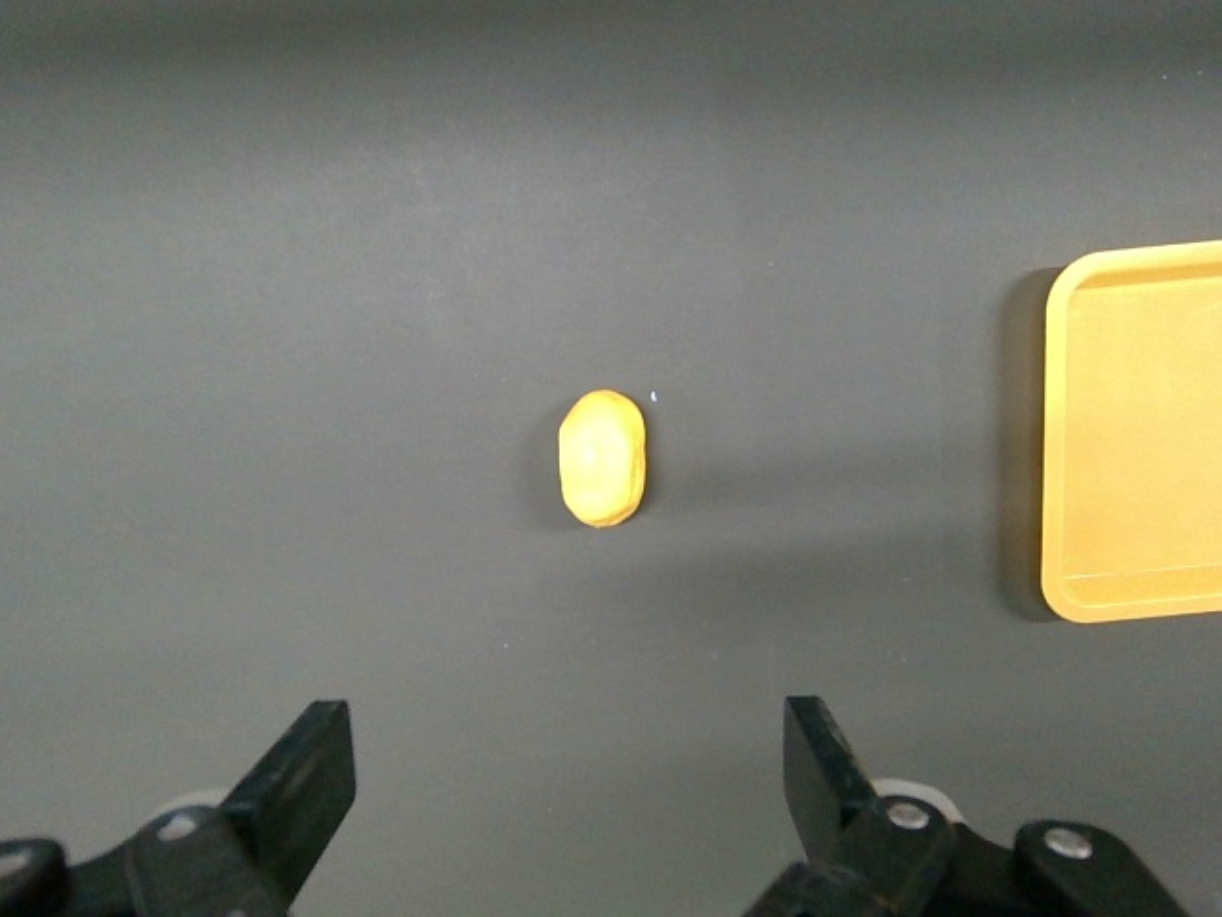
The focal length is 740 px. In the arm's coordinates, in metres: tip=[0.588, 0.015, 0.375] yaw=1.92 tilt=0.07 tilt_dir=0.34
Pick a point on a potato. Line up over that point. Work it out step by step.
Potato: pixel (606, 459)
Going straight down, the gripper lands at: (601, 481)
Gap right in the picture ≈ 0.003 m
Gap up in the picture ≈ 0.015 m
Picture right, in the arm's axes = (cos(yaw), sin(yaw)) = (cos(1.92), sin(1.92)) = (-0.342, 0.940)
Picture up, in the arm's axes = (-sin(yaw), cos(yaw)) = (-0.940, -0.342)
Move = gap right × picture right + gap up × picture up = 0.003 × (-0.342, 0.940) + 0.015 × (-0.940, -0.342) = (-0.015, -0.002) m
Target = tip + move = (0.588, 0.015) + (-0.015, -0.002) = (0.573, 0.013) m
Length of the move = √((-0.015)² + (-0.002)²) = 0.015 m
Lined up before the move (within 0.02 m)? 0.015 < 0.02, so yes
